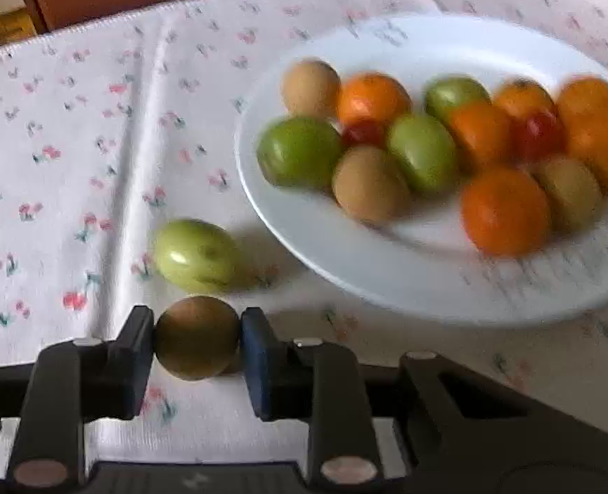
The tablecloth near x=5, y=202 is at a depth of 9 inches.
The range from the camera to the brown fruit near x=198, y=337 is 5 inches.
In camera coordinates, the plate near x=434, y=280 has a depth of 7 inches.
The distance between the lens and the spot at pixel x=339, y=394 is 3 inches.
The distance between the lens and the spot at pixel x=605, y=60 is 11 inches.
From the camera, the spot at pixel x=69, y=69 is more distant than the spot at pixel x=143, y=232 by 4 inches.
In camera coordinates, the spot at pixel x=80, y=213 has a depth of 9 inches.
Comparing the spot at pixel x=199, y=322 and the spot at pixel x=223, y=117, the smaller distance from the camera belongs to the spot at pixel x=199, y=322.
